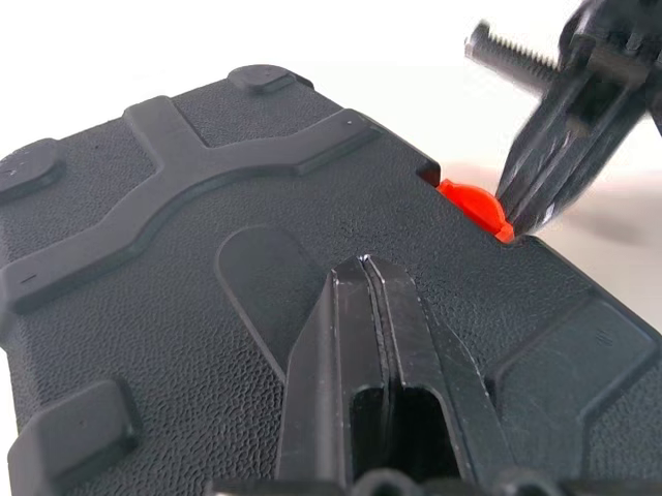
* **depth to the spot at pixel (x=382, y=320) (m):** 0.067
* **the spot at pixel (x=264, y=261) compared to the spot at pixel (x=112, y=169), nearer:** spot at pixel (x=264, y=261)
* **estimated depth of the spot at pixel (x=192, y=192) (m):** 0.132
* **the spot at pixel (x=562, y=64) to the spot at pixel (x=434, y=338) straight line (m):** 0.127
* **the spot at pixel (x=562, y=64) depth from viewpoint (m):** 0.141
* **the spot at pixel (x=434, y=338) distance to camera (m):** 0.066
